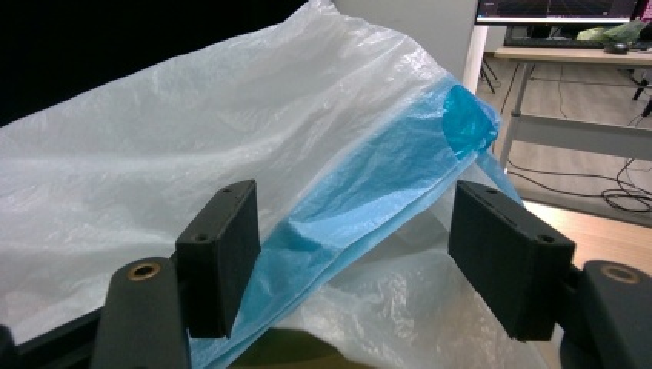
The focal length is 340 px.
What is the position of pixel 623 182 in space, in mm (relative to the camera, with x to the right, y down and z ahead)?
(1645, -9, 1830)

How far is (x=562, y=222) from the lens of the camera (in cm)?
47.5

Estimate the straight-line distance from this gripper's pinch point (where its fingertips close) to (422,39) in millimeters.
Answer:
1798

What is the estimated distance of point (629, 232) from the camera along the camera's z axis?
450mm

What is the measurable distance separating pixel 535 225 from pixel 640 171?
2582 millimetres

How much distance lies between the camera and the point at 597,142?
5.189 ft

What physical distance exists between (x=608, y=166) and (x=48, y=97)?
2730 millimetres

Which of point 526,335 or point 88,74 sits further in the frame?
point 88,74

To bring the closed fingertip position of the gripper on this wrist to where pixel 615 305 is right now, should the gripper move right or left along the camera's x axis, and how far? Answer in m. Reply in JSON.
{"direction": "right", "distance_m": 0.040}

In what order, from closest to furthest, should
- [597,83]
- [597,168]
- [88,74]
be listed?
[88,74], [597,168], [597,83]

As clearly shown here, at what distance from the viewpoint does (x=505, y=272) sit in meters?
0.074

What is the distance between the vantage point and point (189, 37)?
1.314m

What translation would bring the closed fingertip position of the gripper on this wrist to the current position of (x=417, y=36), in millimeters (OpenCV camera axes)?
(458, -754, 1572)

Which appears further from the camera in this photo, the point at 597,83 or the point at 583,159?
the point at 597,83

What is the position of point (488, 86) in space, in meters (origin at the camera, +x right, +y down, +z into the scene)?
(1.820, -1.084, 3.714)

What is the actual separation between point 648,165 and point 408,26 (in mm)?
1711

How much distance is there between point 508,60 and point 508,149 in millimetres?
588

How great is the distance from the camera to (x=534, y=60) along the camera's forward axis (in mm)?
1287

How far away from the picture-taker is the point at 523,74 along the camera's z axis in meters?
1.590

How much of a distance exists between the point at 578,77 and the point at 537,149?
2.942 m

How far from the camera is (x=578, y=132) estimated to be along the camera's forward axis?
1.601 m

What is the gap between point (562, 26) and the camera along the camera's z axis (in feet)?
4.894

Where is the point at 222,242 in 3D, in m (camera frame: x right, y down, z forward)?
(-0.021, 0.012, 0.069)

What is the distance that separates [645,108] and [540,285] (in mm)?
4125

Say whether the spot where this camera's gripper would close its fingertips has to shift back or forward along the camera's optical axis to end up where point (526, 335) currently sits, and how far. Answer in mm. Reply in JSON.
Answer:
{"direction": "back", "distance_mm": 42}

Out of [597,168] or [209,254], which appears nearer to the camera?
[209,254]

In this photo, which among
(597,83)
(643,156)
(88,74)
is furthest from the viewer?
(597,83)
